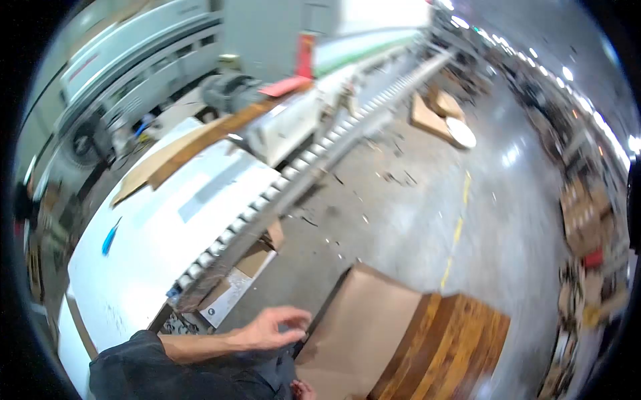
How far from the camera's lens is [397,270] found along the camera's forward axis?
1387 millimetres

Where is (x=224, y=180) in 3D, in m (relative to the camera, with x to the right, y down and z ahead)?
(-0.381, -0.075, 0.678)

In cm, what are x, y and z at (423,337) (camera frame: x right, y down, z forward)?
(52.8, 76.5, 89.3)

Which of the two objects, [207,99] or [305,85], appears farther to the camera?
[207,99]

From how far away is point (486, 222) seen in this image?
1.709m

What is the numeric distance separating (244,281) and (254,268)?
0.102 meters

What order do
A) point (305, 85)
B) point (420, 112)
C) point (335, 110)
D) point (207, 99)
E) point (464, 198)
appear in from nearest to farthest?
point (305, 85), point (207, 99), point (335, 110), point (464, 198), point (420, 112)

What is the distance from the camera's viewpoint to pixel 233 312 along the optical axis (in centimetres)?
109.1

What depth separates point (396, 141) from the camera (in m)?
2.074

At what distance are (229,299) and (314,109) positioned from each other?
1.140m

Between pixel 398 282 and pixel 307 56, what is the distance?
1386 mm

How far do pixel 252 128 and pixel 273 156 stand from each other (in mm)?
195

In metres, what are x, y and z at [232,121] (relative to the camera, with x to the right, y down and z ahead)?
(-0.357, -0.294, 0.662)

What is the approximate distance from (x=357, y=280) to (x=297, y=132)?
3.034 feet

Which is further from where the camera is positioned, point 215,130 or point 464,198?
point 464,198

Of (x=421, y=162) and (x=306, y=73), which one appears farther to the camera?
(x=421, y=162)

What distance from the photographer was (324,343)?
3.197 ft

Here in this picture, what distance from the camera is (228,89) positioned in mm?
887

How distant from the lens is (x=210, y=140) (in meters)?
0.646

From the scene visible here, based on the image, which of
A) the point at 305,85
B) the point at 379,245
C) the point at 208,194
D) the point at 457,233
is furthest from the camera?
the point at 457,233

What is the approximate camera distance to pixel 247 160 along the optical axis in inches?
29.16

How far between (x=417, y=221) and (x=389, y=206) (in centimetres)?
26.7

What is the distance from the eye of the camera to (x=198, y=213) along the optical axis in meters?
0.594
